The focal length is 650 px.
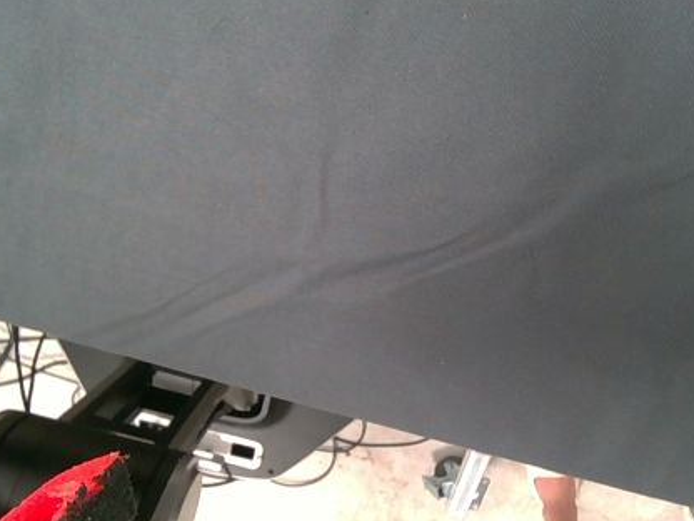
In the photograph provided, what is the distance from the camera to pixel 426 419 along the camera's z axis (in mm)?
263

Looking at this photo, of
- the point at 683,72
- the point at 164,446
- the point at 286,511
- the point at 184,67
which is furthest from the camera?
the point at 286,511

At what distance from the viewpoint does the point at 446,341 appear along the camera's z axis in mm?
245

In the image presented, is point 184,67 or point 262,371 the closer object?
point 184,67

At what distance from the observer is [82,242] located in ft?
0.805

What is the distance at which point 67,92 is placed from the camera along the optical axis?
222 millimetres

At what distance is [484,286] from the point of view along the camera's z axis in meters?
0.233

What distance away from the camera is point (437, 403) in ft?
0.850

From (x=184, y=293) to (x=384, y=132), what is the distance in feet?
0.322

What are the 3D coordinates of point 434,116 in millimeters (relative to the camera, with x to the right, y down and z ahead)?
(28, -46, 210)

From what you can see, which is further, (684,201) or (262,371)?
(262,371)

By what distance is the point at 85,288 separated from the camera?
254 mm

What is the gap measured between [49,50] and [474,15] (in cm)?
13.4

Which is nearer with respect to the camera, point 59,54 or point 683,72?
point 683,72

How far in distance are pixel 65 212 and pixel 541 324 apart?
0.179 metres

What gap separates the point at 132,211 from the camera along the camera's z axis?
0.779ft

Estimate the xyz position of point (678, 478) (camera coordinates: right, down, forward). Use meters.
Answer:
(0.142, 0.093, 0.259)

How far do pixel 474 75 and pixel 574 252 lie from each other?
70 mm

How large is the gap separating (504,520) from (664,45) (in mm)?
1523

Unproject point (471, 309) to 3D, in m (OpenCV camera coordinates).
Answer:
(0.046, 0.018, 0.238)

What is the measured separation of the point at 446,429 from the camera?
264 millimetres

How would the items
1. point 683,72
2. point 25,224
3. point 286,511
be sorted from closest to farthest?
point 683,72, point 25,224, point 286,511

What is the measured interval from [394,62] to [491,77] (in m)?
0.030
